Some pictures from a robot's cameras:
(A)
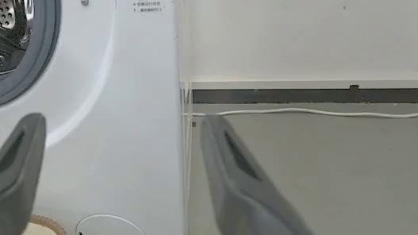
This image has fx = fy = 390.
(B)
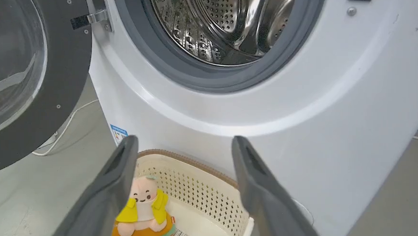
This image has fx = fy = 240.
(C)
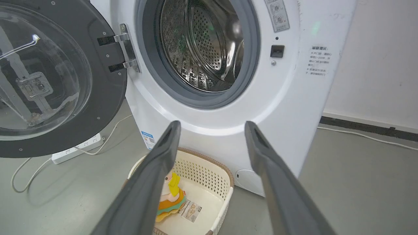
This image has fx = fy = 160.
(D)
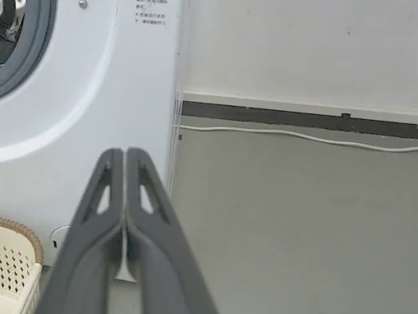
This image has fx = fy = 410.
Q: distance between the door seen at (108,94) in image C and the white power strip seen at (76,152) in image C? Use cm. ~57.1 centimetres.
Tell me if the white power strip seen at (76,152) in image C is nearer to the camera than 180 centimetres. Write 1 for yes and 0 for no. 1
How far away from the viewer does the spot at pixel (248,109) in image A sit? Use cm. ~106.7 centimetres.
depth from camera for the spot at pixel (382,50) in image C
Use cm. ~56.8 centimetres.
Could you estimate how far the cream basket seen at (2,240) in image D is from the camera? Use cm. ~54.4 centimetres.
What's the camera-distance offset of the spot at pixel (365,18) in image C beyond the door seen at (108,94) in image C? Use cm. ~7.5 centimetres.
